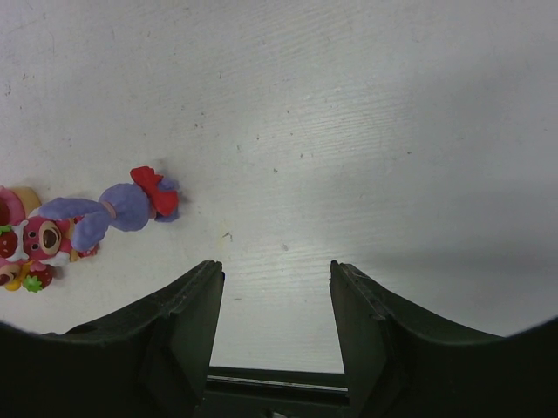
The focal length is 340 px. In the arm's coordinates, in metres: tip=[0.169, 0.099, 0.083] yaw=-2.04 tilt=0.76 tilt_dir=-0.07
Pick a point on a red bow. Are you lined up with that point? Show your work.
Red bow: pixel (163, 199)
Going straight down, the gripper lands at: (317, 214)
Offset right in the image ≈ -0.107 m
Offset up in the image ≈ 0.006 m
Image right, in the arm's axes = (cos(yaw), sin(yaw)) = (cos(-2.04), sin(-2.04)) = (-0.452, -0.892)
Image up, in the arm's axes = (-sin(yaw), cos(yaw)) = (0.892, -0.452)
Move = offset right · image right + offset up · image up = -0.107 · (-0.452, -0.892) + 0.006 · (0.892, -0.452) = (0.054, 0.093) m
New position = tip + move = (0.169, 0.099) + (0.054, 0.093) = (0.223, 0.192) m
Length of the move = √(0.054² + 0.093²) = 0.108 m
Lined up (within 0.02 m)? 0.108 ≥ 0.02, so no
